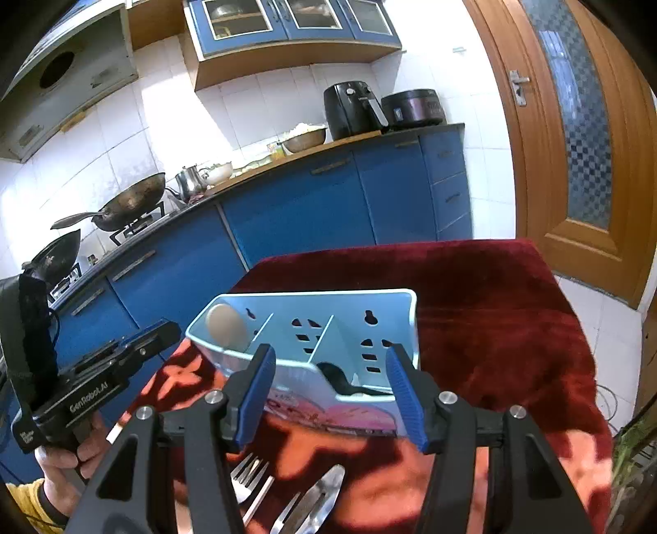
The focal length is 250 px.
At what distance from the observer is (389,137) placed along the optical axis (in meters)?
0.808

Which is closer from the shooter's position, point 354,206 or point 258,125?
point 354,206

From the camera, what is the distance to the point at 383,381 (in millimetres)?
218

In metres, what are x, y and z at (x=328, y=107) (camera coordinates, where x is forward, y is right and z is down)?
(0.954, -0.003, -0.823)

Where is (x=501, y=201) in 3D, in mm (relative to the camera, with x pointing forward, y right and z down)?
(1068, 929, -453)

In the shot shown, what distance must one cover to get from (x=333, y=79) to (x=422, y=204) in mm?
906

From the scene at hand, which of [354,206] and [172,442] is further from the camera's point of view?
[354,206]

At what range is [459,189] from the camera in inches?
45.12

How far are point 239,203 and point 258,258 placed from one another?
0.568 feet

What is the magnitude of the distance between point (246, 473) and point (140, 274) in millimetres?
605

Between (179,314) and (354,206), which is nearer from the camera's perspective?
(179,314)

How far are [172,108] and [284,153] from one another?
0.607 m

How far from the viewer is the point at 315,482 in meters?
0.154

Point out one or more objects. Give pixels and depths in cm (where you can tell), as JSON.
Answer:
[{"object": "beige spoon", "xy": [227, 325], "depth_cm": 16.1}, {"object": "dark red flowered cloth", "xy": [513, 308], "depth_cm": 22.4}, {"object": "fork", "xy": [251, 473], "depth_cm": 16.5}, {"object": "yellow sleeve", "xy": [29, 505]}, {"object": "light blue utensil holder", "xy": [329, 329], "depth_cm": 18.7}, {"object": "black spoon", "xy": [345, 380], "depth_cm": 17.7}]

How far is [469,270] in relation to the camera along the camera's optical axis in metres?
0.311

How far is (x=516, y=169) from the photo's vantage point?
0.887 m

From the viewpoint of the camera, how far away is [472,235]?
4.412 ft

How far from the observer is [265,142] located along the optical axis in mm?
1046
